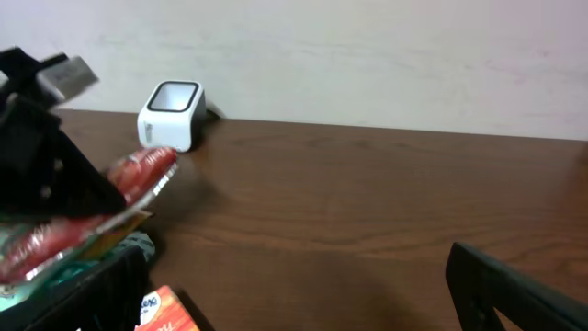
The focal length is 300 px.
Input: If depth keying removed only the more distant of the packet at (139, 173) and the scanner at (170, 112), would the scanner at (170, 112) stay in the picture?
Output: no
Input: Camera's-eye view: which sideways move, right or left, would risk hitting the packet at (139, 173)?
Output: left
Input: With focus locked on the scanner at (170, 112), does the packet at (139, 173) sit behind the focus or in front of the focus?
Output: in front of the focus
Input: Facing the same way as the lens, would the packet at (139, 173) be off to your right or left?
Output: left
